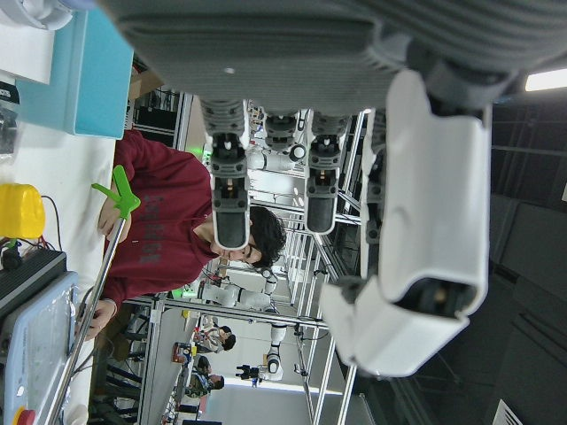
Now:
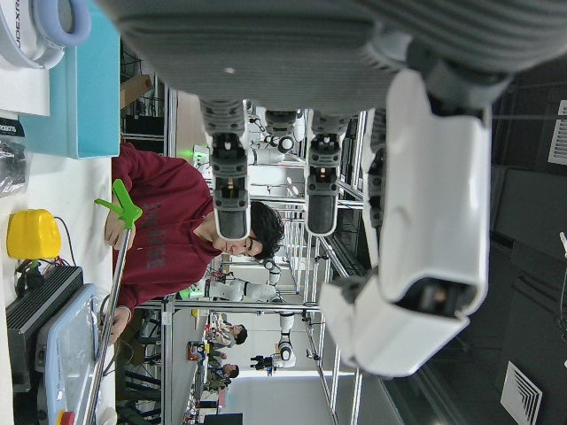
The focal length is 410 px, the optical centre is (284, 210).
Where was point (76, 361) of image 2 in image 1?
[46, 354]
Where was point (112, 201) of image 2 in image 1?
[111, 188]
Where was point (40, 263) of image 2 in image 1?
[20, 243]
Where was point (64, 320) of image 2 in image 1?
[36, 309]
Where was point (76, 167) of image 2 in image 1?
[75, 146]
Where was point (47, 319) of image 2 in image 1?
[18, 305]
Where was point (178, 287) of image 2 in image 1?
[170, 286]
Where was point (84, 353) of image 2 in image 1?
[56, 346]
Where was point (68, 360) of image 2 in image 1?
[36, 353]
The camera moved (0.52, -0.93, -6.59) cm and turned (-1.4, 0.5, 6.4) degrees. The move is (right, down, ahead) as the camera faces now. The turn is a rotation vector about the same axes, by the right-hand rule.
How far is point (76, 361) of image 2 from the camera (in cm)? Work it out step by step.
Same point in image 1: (46, 354)
Lens distortion: small
With the camera's turn undone = (46, 354) rotated by (1.4, -0.5, -6.4) degrees = (60, 369)
Disparity in x = 60 − 76 = -16 px
Pixels from centre = 60 − 284 = -224 px
Depth = (focal length × move right − pixels from centre × move ahead) / disparity = (410 × 0.52 − (-224) × (-6.59)) / (-16) = (213.2 − 1476.16) / (-16) = -1262.96 / (-16) = 78.9 cm
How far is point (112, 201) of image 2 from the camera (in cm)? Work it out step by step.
Same point in image 1: (111, 188)
Lens distortion: small
With the camera's turn undone = (111, 188) rotated by (1.4, -0.5, -6.4) degrees = (105, 198)
Disparity in x = 105 − 112 = -7 px, too small to triangulate
Depth by eye ≈ 122.9 cm
